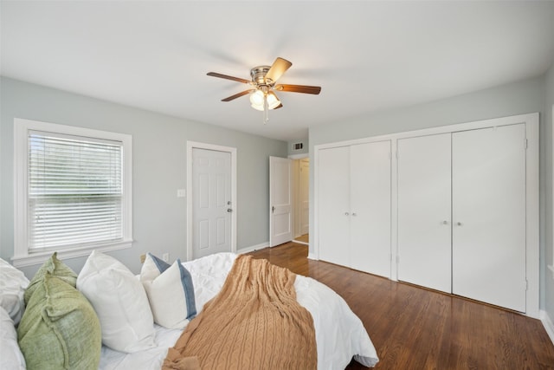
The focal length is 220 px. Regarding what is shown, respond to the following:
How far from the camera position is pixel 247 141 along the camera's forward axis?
4.35 m

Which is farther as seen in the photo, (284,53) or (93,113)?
(93,113)

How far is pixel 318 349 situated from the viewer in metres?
1.33

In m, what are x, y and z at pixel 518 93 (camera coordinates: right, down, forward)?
(2.49, -0.95, 2.30)

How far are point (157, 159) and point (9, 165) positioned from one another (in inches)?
54.0

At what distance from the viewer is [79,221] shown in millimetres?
2590

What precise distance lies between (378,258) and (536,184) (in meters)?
1.84

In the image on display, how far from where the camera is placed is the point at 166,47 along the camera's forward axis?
1722 mm

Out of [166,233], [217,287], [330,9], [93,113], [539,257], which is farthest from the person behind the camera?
[166,233]

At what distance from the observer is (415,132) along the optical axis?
2908mm

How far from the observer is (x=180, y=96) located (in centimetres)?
265

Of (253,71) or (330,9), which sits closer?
(330,9)

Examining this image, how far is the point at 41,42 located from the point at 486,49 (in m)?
3.38

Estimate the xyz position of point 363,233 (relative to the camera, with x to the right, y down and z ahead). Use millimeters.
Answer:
(1311, 730, 3365)

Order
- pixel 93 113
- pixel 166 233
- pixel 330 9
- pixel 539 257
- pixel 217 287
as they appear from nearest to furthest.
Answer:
pixel 330 9 → pixel 217 287 → pixel 539 257 → pixel 93 113 → pixel 166 233

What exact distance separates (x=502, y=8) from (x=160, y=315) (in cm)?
274

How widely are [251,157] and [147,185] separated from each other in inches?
76.4

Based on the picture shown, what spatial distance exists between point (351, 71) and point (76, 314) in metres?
2.45

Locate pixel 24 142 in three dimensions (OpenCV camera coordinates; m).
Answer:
(-2.53, -0.43, 2.24)

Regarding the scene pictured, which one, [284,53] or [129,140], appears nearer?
[284,53]

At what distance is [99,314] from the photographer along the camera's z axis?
1059mm

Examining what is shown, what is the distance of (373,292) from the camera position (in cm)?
276

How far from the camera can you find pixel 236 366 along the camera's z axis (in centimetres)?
100
